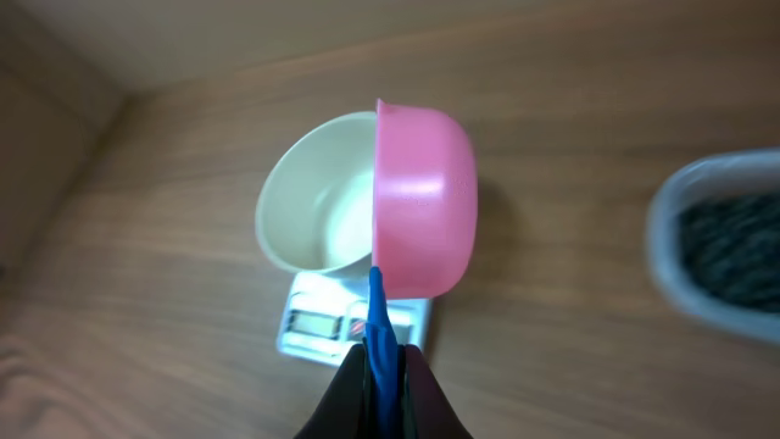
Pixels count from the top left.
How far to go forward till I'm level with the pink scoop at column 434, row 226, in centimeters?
The remaining forward travel before the fingers are even with the pink scoop at column 434, row 226 is 2.9 cm.

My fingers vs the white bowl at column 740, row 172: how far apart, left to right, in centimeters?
With respect to the gripper tips, the lateral displacement of the white bowl at column 740, row 172 is 23.5 cm right.

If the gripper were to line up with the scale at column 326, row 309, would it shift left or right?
In the photo, the scale at column 326, row 309 is found to the left of the gripper.

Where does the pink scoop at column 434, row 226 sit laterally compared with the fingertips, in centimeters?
For the fingers to line up with the pink scoop at column 434, row 226, the hand should shift 1.4 cm right.

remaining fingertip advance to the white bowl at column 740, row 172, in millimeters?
Along where the gripper points, the separation between its tips and the white bowl at column 740, row 172 is 180 mm.

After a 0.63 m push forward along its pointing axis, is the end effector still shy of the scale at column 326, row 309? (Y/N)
N.

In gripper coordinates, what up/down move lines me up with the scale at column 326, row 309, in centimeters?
The up/down move of the end effector in its own frame that lines it up with the scale at column 326, row 309 is 17.6 cm down.

